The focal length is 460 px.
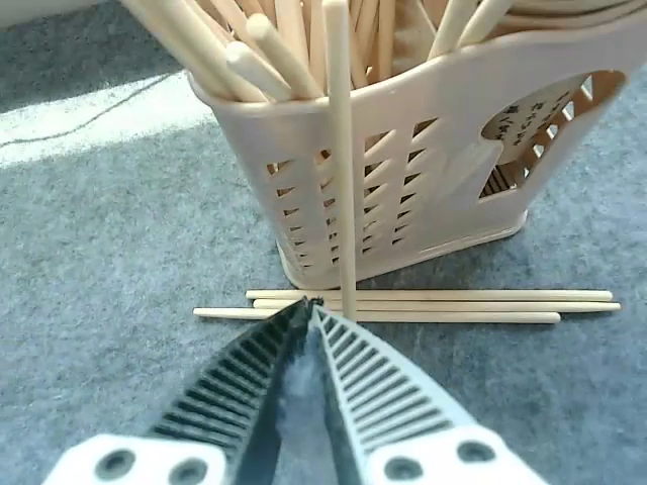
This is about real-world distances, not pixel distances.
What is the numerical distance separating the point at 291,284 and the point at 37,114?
232 millimetres

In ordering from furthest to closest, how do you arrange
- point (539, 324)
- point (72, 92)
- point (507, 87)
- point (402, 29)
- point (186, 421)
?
point (72, 92), point (539, 324), point (402, 29), point (507, 87), point (186, 421)

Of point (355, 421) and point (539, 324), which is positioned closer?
point (355, 421)

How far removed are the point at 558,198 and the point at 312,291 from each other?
0.153m

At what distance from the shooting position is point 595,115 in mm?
166

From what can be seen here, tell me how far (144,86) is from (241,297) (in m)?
0.183

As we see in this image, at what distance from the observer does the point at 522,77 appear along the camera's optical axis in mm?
128

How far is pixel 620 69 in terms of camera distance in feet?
0.457

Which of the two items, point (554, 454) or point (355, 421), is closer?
point (355, 421)

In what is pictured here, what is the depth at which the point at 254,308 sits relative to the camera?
25.2cm

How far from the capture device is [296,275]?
0.820ft

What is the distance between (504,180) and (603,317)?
0.324 ft

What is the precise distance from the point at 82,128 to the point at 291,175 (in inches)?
9.63

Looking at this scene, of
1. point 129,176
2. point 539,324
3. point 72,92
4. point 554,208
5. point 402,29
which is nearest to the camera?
point 402,29

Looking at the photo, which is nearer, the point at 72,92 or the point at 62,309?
the point at 62,309

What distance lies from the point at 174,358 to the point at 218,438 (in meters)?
0.180

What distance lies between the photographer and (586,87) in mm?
159

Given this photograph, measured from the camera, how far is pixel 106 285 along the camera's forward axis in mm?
271

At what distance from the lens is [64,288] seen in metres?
0.272

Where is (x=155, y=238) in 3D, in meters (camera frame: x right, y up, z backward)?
(-0.103, 0.002, -0.281)

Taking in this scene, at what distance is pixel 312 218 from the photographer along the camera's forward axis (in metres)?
0.178

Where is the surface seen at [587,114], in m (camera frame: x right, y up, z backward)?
(0.094, 0.046, -0.163)

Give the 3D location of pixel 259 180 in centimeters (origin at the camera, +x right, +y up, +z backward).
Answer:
(-2.1, 2.0, -14.8)
